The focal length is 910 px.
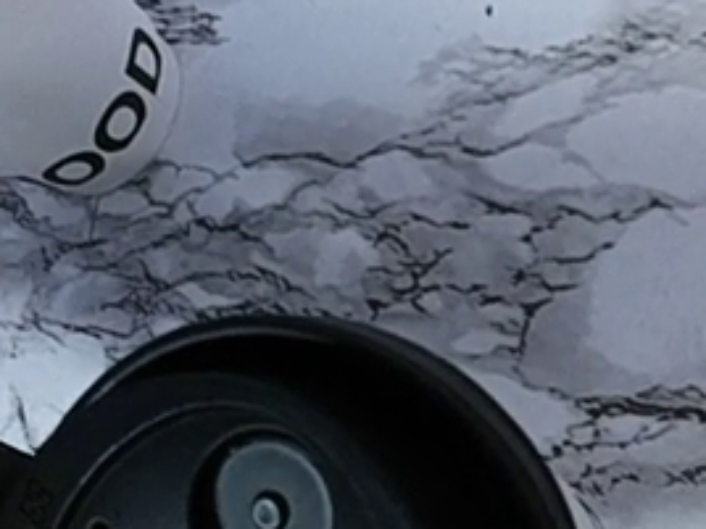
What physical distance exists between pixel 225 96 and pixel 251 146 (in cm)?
2.2

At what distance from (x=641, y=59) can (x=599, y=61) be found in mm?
11

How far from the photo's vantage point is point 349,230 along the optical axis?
9.65 inches

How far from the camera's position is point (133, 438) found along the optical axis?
110 mm

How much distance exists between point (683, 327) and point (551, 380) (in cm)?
3.4

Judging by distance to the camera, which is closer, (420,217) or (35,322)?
(420,217)

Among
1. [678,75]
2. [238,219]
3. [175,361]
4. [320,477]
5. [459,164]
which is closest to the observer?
[320,477]

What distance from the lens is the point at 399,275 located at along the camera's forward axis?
9.27 inches

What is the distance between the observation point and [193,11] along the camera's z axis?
0.959 feet

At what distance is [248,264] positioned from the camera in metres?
0.257

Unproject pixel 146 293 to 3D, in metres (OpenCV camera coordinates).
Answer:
(-0.062, 0.009, 0.270)

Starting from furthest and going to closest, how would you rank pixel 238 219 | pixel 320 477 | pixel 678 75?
pixel 238 219, pixel 678 75, pixel 320 477

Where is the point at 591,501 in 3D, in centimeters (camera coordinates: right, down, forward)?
(5.4, 5.5, 20.0)

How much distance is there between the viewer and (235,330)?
11.5cm

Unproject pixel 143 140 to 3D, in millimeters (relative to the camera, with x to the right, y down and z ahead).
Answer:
(-64, -38, 272)

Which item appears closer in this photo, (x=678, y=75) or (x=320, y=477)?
(x=320, y=477)

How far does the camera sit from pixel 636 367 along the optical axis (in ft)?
0.667

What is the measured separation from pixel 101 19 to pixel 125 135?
0.120 ft

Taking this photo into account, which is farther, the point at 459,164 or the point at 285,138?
the point at 285,138

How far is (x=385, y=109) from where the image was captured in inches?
9.85

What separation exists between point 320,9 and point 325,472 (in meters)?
0.199

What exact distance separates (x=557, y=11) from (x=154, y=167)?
0.434 feet

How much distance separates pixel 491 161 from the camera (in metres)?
0.232
